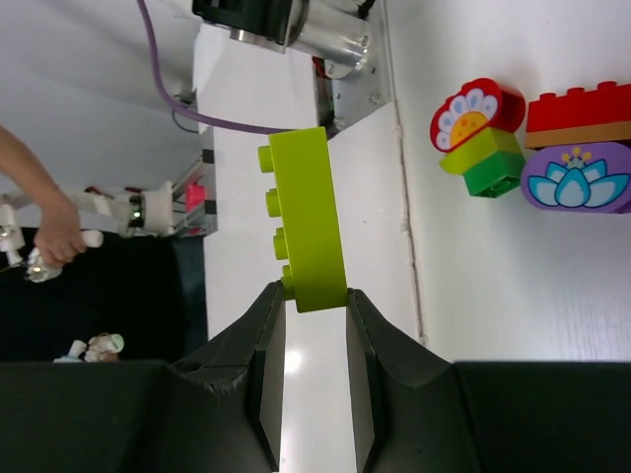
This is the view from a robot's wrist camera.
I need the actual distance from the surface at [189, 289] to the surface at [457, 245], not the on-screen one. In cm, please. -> 81.8 centimetres
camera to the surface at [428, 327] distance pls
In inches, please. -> 13.5 inches
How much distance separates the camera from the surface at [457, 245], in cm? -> 31.8 centimetres
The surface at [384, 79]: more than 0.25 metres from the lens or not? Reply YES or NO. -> YES
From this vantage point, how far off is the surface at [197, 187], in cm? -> 86.3 centimetres
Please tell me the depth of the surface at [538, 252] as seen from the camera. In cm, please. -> 26.5 centimetres
